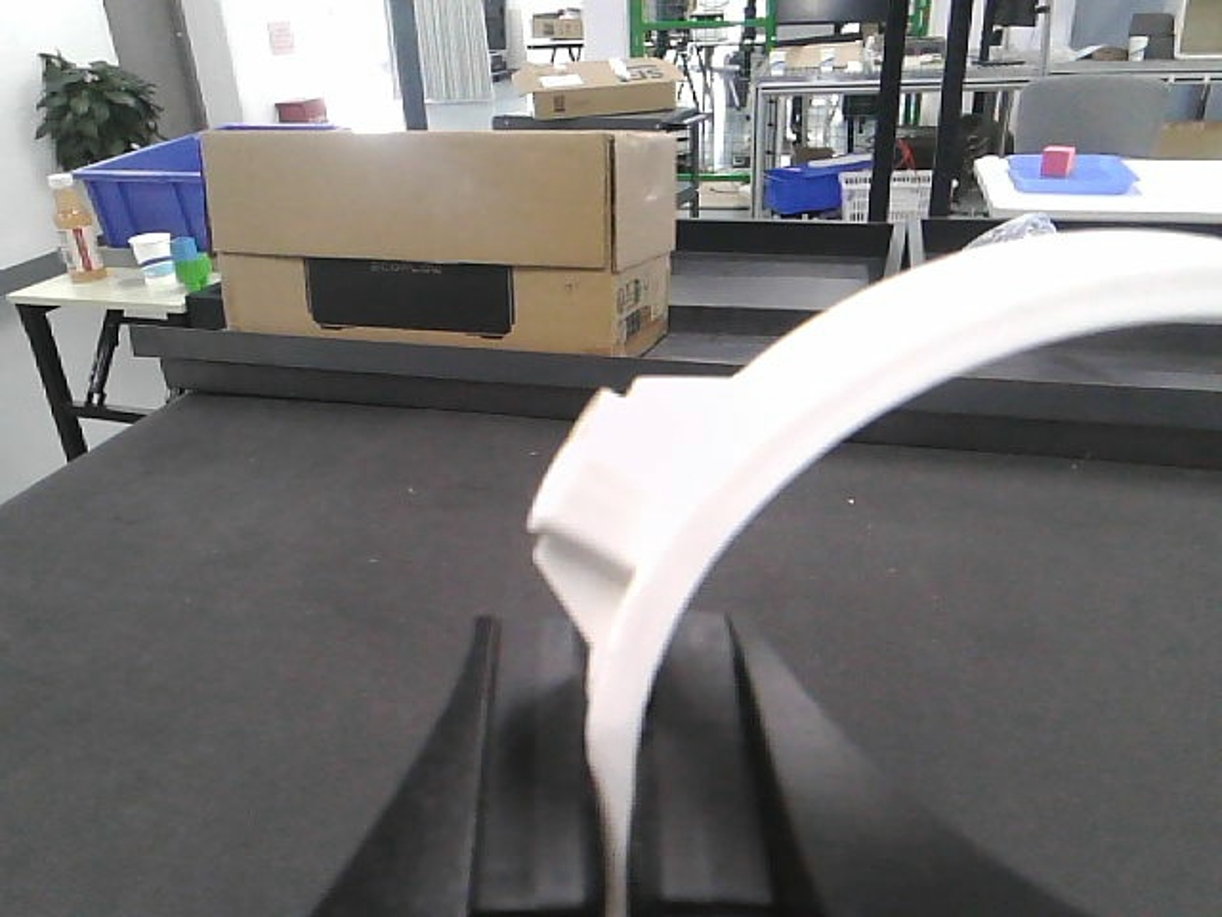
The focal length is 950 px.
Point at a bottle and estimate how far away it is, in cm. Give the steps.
Pixel: (73, 220)
Endpoints: (63, 174), (88, 280)
Span in pixels = sqrt((88 - 63)^2 + (280 - 174)^2) = 109 px
Real span ≈ 18.2 cm
Distance = focal length * real span / span in pixels = 950 * 18.2 / 109 = 158.6 cm
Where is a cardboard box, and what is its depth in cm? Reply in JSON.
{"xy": [527, 239], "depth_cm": 94.5}
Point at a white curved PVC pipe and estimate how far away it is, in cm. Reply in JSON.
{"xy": [663, 469], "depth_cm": 9.3}
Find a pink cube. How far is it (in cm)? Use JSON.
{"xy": [1058, 157], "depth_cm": 196.5}
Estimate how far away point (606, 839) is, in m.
0.078
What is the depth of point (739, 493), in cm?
8.8
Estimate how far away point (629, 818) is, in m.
0.080
